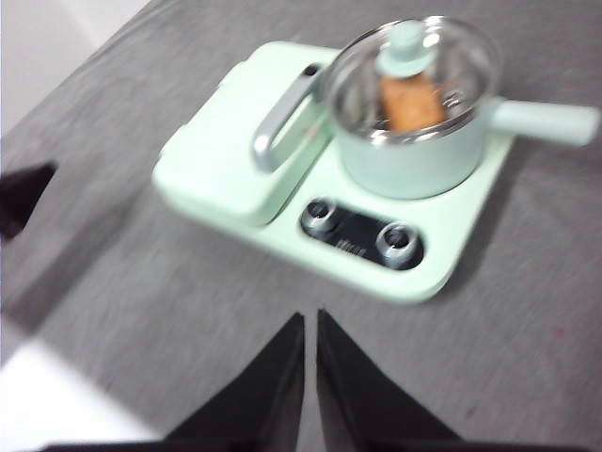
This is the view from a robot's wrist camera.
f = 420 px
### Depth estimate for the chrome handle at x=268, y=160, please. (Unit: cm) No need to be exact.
43 centimetres.

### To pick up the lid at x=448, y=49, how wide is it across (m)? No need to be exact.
0.10 metres.

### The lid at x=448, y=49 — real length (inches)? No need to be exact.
6 inches.

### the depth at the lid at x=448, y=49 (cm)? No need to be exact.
39 centimetres.

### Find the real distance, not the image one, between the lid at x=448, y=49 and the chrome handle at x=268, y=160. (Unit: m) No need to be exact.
0.20 metres.

